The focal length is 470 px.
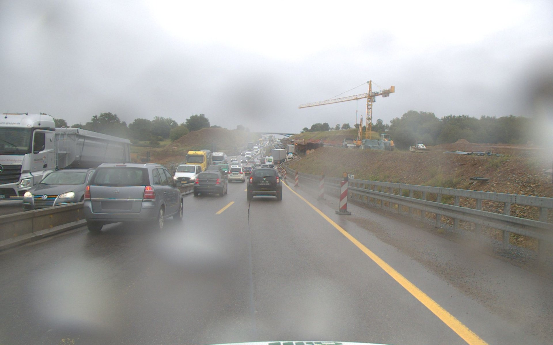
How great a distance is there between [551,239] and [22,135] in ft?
66.3

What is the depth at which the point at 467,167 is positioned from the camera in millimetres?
30110

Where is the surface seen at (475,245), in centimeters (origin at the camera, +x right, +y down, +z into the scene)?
(436, 162, 1040)

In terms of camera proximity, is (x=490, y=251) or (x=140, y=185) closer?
(x=490, y=251)

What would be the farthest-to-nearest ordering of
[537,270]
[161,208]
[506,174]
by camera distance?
[506,174] > [161,208] > [537,270]

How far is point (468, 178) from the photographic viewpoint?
2789 centimetres

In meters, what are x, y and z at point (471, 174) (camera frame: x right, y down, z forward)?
(11.61, 0.26, 28.29)

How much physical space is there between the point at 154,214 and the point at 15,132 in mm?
11034

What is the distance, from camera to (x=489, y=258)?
8.55 meters

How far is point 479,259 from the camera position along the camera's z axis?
8419mm

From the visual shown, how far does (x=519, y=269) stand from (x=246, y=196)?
53.3 feet

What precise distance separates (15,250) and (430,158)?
1389 inches

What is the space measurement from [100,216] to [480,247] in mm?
8289

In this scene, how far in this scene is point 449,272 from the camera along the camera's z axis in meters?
7.27

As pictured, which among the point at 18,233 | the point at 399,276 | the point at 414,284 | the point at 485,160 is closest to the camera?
the point at 414,284

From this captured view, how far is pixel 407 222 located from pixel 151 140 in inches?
342

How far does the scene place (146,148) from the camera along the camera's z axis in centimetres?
1025

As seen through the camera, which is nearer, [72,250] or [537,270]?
[537,270]

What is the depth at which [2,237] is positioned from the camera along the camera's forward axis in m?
8.45

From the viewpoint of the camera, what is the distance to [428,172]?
1391 inches

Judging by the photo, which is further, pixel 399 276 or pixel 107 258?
pixel 107 258

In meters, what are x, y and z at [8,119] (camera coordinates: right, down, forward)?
(-10.82, -1.90, 18.46)

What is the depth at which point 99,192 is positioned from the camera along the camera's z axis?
10.1 meters
